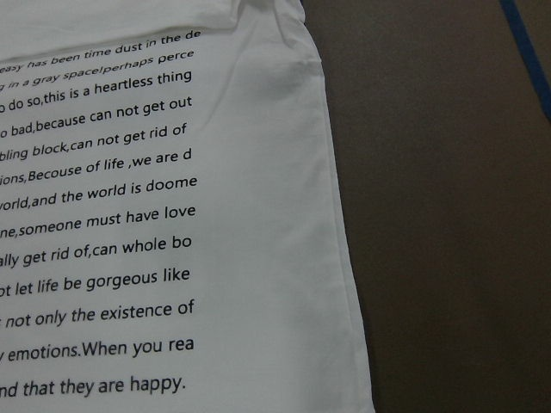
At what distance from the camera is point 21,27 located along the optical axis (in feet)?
1.213

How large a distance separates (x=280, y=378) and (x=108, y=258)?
144 millimetres

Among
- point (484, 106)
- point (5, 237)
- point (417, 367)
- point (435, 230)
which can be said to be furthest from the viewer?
point (5, 237)

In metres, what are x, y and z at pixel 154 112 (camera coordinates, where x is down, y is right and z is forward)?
(-0.074, -0.096, 0.315)

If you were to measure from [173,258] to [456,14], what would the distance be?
0.277 metres

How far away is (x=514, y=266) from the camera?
0.236 metres

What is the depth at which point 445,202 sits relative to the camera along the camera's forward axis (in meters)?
0.255

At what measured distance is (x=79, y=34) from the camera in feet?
1.164

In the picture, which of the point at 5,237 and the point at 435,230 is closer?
the point at 435,230

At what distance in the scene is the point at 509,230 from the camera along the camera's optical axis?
0.798ft

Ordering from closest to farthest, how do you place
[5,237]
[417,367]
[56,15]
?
1. [417,367]
2. [5,237]
3. [56,15]

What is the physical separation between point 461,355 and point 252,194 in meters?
0.161

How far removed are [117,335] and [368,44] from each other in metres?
0.276

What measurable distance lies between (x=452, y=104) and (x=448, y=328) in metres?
0.151

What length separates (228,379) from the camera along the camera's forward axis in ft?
0.784

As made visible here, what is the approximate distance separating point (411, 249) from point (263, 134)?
130mm

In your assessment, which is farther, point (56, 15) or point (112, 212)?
point (56, 15)

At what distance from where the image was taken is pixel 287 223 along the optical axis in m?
0.265

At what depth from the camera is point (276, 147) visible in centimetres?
28.6

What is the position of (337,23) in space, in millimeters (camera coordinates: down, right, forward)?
(-145, 48, 317)

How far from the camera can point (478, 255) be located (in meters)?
0.241

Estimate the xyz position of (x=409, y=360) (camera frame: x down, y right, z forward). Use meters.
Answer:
(0.089, 0.076, 0.228)

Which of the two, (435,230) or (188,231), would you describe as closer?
(435,230)
